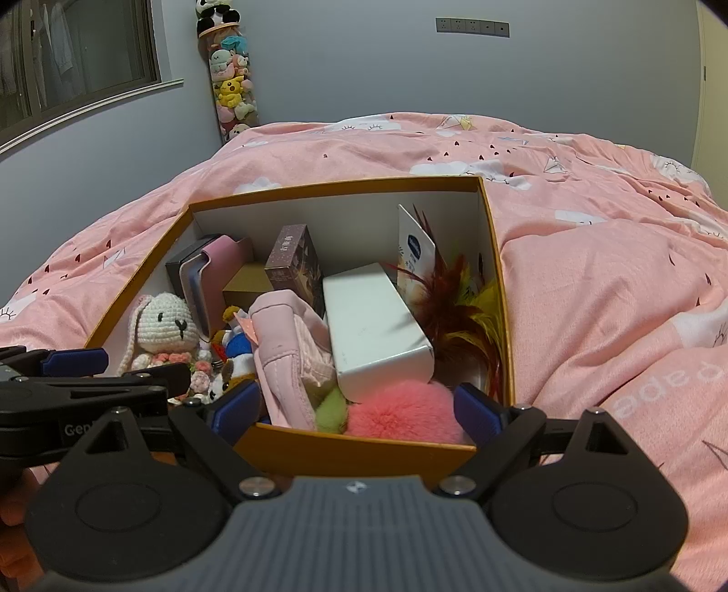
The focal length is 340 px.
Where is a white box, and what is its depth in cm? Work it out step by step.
Pixel: (380, 346)
Opposite edges: (332, 342), (414, 319)
Span in the image = √((414 − 332)² + (342 − 319)²) = 85 px
Real span ≈ 5.9 cm
Distance from the camera = focal length × real span / span in the image = 340 × 5.9 / 85 = 23.6 cm
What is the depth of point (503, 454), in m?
0.067
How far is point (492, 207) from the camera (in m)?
0.453
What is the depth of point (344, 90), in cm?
181.0
